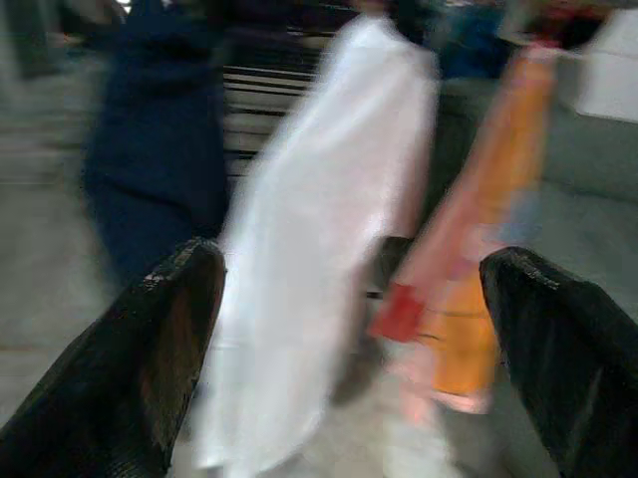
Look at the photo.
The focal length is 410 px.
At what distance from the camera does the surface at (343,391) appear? 94.7 cm
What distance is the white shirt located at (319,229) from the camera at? 49.7 cm
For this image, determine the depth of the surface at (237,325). 44.5 cm
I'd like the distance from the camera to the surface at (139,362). 6.2 cm
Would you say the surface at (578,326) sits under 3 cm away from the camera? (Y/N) N
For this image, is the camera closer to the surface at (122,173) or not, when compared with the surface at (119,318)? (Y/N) N
